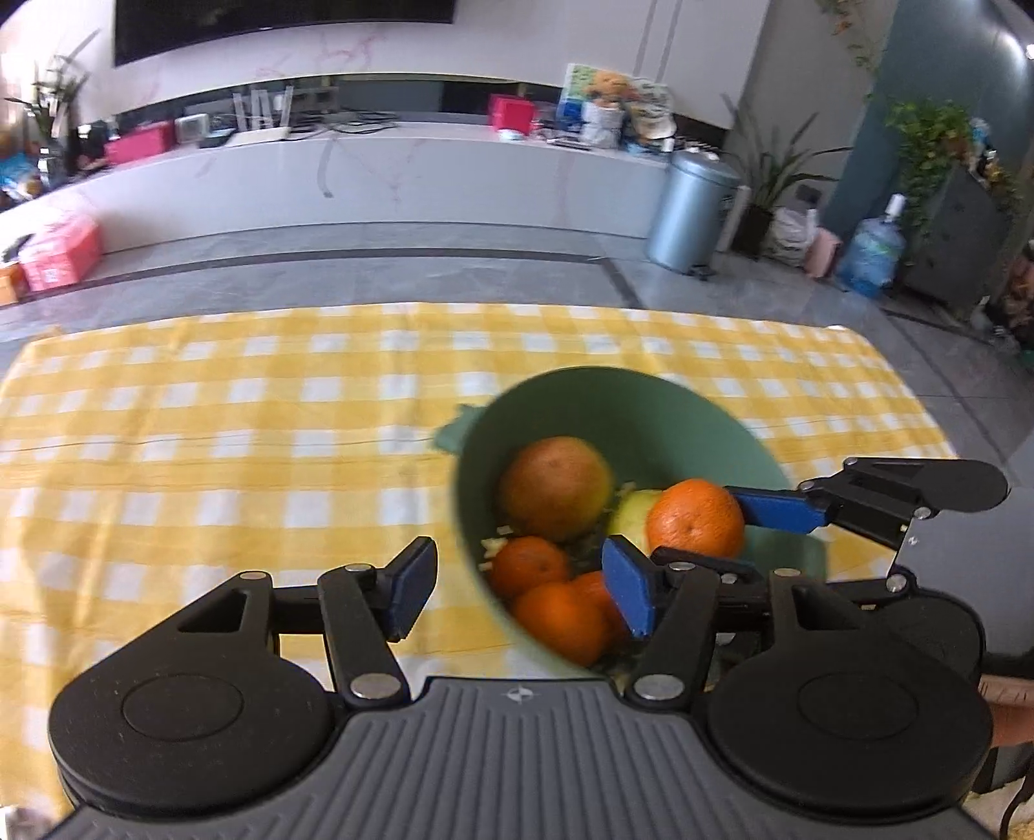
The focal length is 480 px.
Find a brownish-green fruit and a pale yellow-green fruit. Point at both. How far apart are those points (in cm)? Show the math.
Brownish-green fruit: at (558, 485), depth ≈ 25.7 cm
Pale yellow-green fruit: at (630, 517), depth ≈ 25.8 cm
Difference in the image plane ≈ 4.4 cm
Depth difference = 25.8 - 25.7 = 0.1 cm
Distance = √(difference in the image plane² + depth difference²) = √(4.4² + 0.1²) = 4.4 cm
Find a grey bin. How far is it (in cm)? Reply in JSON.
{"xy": [702, 185], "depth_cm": 131.2}
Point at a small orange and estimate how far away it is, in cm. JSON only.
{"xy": [695, 514], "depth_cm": 19.9}
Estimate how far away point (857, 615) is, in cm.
7.0
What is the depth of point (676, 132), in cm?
161.0
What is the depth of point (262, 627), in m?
0.07
